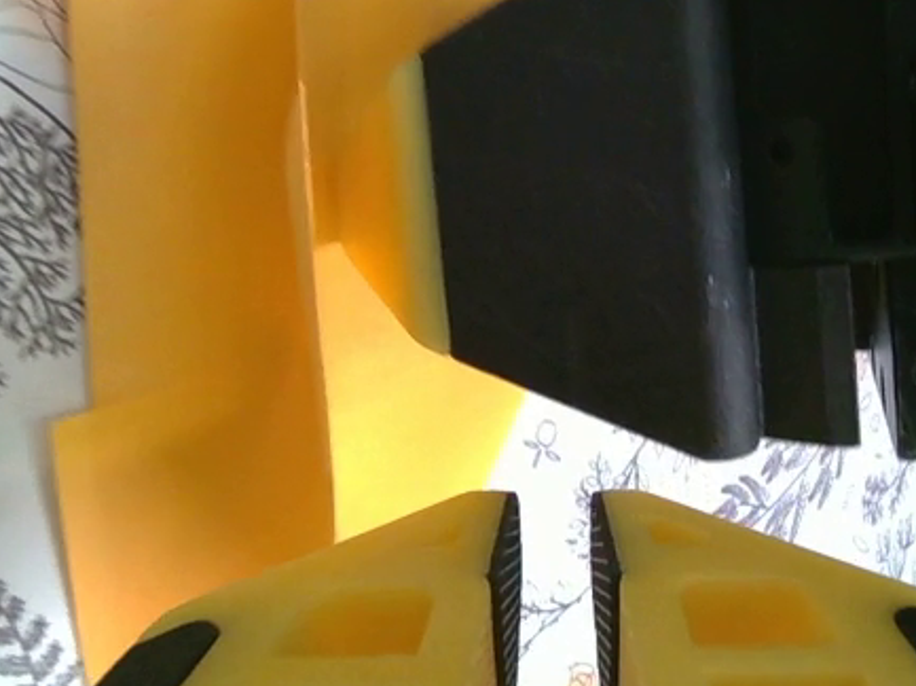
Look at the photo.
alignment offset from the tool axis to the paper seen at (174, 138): 6 cm to the left / 3 cm up
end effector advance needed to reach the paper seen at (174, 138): 5 cm
